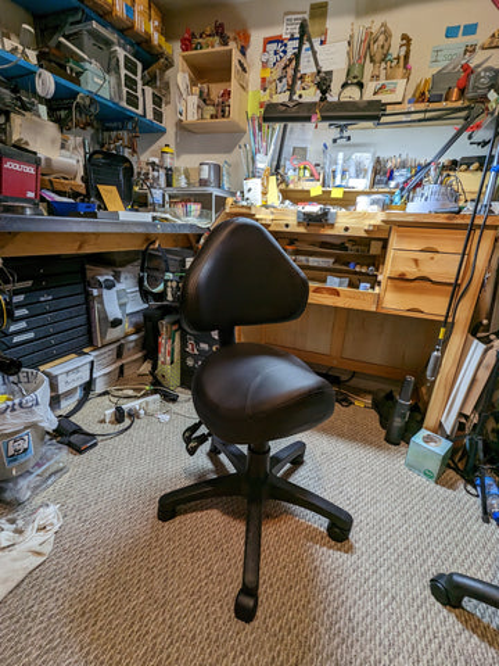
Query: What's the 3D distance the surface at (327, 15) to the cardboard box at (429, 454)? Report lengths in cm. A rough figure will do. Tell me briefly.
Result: Best guess: 156 cm.
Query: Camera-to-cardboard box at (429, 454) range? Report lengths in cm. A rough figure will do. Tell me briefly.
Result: Somewhere near 93 cm.
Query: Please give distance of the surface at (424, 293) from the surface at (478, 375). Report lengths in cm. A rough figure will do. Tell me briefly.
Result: Around 24 cm.
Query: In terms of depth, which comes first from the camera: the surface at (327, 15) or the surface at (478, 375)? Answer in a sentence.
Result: The surface at (478, 375) is closer.
